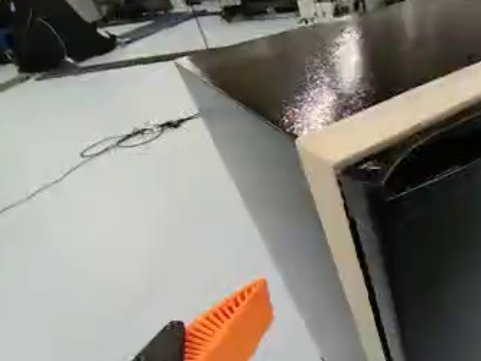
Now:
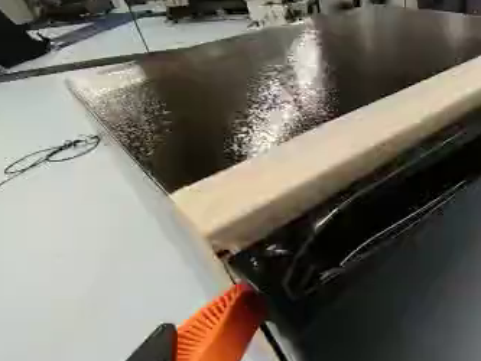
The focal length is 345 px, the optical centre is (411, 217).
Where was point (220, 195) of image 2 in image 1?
[336, 139]
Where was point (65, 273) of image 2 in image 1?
[136, 245]
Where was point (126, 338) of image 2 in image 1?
[190, 304]
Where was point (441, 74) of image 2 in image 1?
out of view
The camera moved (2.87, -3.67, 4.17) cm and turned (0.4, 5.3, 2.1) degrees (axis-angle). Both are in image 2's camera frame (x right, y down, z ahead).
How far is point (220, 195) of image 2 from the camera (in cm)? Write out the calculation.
Match in image 1: (336, 139)
Lens distortion: small
Without the rotation = (336, 139) rotated by (-0.4, -5.3, -2.1) degrees = (299, 143)
Parallax in x = 299 - 220 = 79 px
Pixels from centre = 299 - 411 = -112 px
Depth = (focal length * move right - pixels from centre * move ahead) / parallax = (345 * 2.87 - (-112) * 4.17) / 79 = (990.15 - (-467.04)) / 79 = 1457.19 / 79 = 18.4 cm
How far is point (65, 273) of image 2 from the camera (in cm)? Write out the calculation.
Match in image 1: (136, 245)
Lens distortion: too large to triangulate
Depth by eye ~ 121.3 cm
